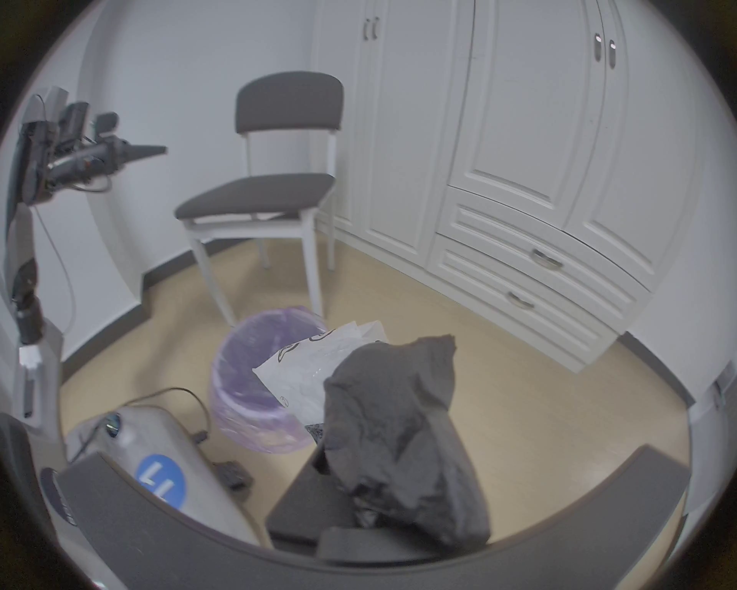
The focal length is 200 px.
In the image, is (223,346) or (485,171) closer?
(223,346)

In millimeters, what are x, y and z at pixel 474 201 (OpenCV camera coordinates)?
(352, -310, 575)

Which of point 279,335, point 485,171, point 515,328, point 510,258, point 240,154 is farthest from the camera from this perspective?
point 240,154

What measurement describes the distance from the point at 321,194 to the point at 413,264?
57.8 cm

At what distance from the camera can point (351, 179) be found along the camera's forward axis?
2.842ft

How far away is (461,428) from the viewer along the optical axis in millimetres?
451

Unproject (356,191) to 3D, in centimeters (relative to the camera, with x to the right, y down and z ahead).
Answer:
(-5.4, -49.7, 88.5)

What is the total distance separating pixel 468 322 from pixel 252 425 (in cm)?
77.7

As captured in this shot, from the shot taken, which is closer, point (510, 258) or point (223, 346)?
point (223, 346)

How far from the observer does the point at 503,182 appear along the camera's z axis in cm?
48.7

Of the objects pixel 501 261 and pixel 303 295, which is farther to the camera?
pixel 303 295

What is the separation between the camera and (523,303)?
2.020ft

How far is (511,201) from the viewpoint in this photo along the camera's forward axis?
0.497 meters

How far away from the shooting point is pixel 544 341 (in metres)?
0.609

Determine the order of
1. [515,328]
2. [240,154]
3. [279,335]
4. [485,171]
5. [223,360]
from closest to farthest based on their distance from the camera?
1. [223,360]
2. [279,335]
3. [485,171]
4. [515,328]
5. [240,154]

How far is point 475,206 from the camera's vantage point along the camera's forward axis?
0.581 metres

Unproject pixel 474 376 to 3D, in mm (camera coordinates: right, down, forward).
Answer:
(344, 262, 571)

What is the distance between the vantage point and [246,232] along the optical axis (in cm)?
41.6

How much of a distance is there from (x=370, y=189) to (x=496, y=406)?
3.132 ft

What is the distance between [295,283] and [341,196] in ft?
1.657

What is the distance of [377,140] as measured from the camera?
0.681 meters

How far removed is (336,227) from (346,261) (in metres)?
0.266

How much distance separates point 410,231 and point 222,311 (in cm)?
78.4
